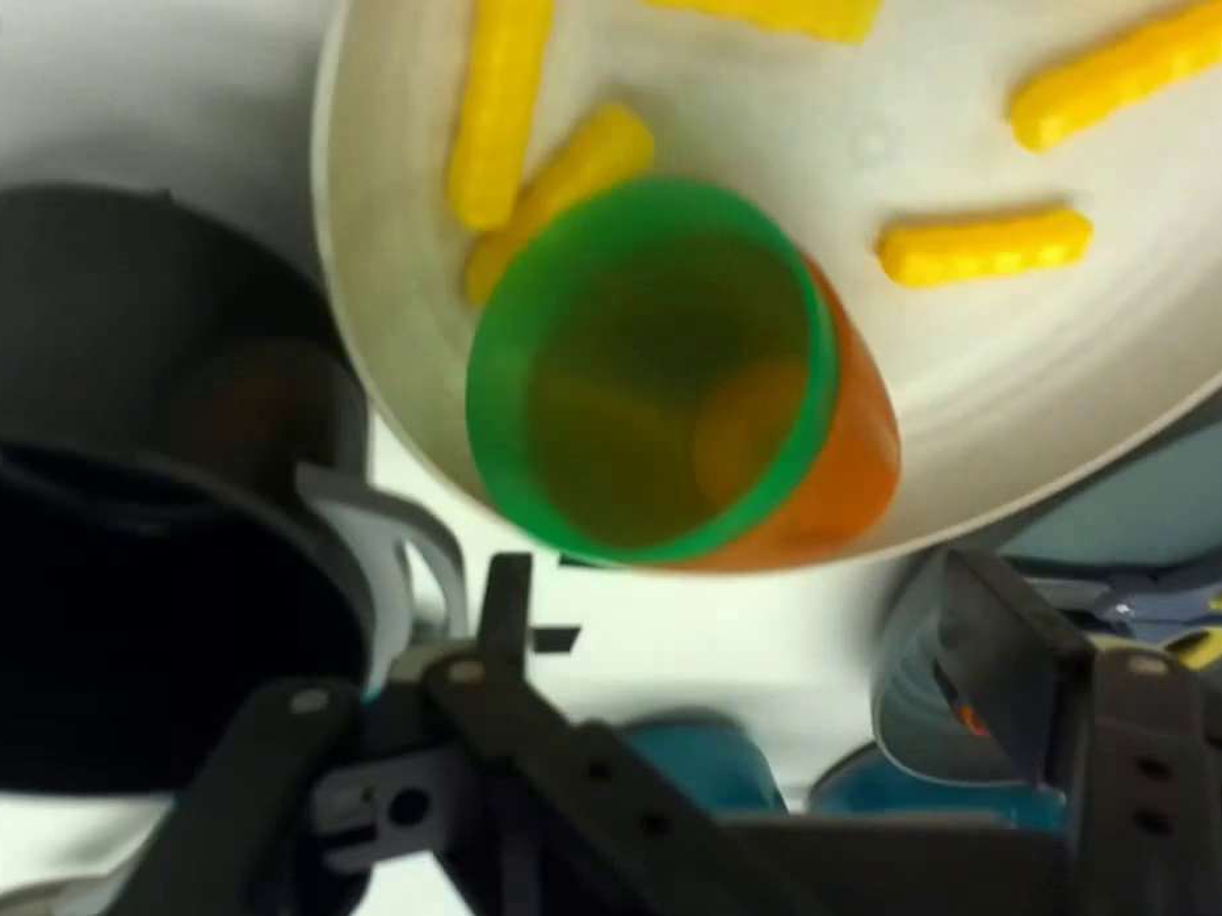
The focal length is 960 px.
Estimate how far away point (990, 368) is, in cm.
28.0
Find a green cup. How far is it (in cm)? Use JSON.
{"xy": [496, 379], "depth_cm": 19.4}
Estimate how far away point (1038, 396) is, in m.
0.28
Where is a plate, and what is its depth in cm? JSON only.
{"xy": [823, 131], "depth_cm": 21.9}
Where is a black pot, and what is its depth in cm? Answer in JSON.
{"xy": [37, 316], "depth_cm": 17.3}
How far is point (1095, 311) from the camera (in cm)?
26.9
